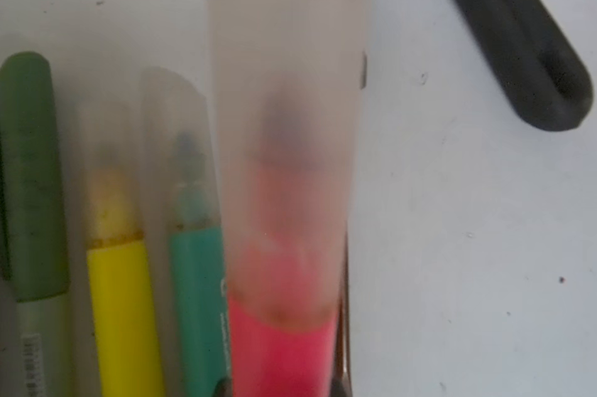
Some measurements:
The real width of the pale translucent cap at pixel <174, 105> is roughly 1.8 cm.
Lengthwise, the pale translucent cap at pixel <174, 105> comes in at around 4.5 cm.
